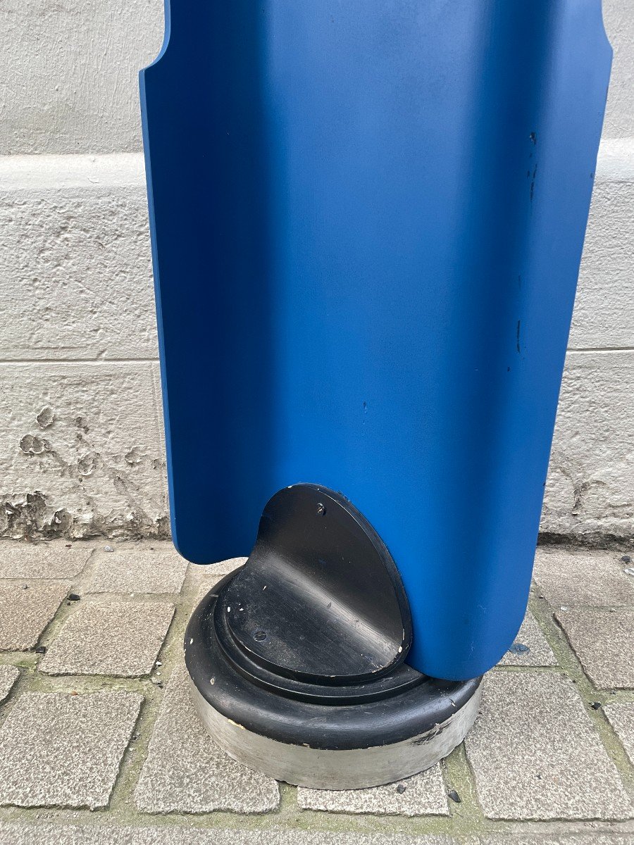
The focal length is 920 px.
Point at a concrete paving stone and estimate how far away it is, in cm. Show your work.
Location: (195, 765)
Endpoints: (155, 726), (242, 812)
Apparent size = √((242 - 155)² + (812 - 726)²) = 122 px
Real size ≈ 12.5 cm
Depth = focal length · real size / apparent size = 920 · 12.5 / 122 = 94.3 cm
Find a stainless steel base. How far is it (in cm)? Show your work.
Location: (337, 761)
Endpoints: (210, 734), (451, 751)
Apparent size = √((451 - 210)² + (751 - 734)²) = 242 px
Real size ≈ 24.2 cm
Depth = focal length · real size / apparent size = 920 · 24.2 / 242 = 92.0 cm
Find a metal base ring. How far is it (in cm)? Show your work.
Location: (317, 725)
Endpoints: (193, 692), (459, 743)
Apparent size = √((459 - 193)² + (743 - 692)²) = 271 px
Real size ≈ 27.1 cm
Depth = focal length · real size / apparent size = 920 · 27.1 / 271 = 92.0 cm
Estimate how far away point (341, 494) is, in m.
0.954
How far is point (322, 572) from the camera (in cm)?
99.6
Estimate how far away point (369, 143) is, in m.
0.831
